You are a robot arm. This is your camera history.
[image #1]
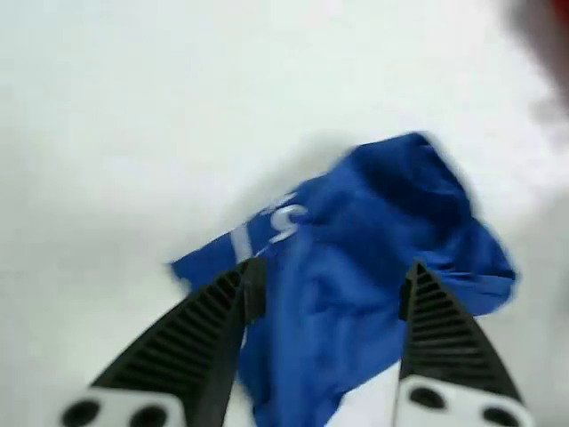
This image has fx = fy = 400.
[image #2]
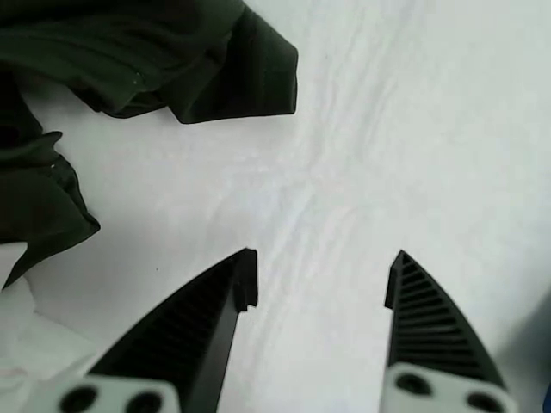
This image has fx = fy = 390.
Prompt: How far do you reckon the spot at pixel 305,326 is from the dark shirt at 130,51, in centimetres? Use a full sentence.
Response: A string stretched from the spot at pixel 305,326 to the dark shirt at 130,51 would measure 15.6 centimetres.

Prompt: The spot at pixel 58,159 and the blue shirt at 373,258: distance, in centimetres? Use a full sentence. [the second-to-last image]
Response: The 3D distance between the spot at pixel 58,159 and the blue shirt at 373,258 comes to 19.6 centimetres.

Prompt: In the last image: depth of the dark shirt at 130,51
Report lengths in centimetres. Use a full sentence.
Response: The dark shirt at 130,51 appears at a camera distance of 12.2 centimetres.

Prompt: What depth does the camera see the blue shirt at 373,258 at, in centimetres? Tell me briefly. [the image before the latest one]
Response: The depth of the blue shirt at 373,258 is 22.5 centimetres.

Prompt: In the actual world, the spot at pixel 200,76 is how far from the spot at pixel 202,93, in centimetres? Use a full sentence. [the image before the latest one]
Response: Taking depth into account, the spot at pixel 200,76 and the spot at pixel 202,93 are 1.0 centimetres apart.

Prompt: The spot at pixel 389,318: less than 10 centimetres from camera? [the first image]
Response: no

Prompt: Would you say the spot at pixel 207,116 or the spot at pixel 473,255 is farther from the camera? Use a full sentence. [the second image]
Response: Of the spot at pixel 207,116 and the spot at pixel 473,255, the more remote from the camera is the spot at pixel 473,255.

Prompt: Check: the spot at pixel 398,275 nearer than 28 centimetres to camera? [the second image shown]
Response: yes

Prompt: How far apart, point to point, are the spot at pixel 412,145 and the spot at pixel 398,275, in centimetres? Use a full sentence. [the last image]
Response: The estimated distance from the spot at pixel 398,275 to the spot at pixel 412,145 is 8.1 centimetres.

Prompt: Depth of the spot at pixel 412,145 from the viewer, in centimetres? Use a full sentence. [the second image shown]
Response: The distance between the lens and the spot at pixel 412,145 is 17.4 centimetres.

